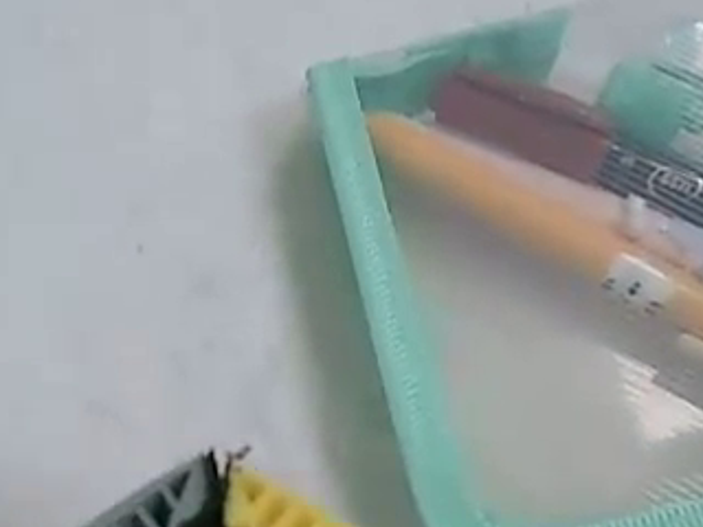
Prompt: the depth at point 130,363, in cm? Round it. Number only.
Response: 23

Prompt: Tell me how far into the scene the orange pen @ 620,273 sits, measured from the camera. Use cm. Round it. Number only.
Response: 22

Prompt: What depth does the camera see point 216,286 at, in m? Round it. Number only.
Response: 0.23

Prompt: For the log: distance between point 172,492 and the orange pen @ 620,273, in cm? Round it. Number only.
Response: 13

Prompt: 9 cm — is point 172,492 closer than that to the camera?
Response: No.

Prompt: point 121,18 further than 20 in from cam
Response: No.

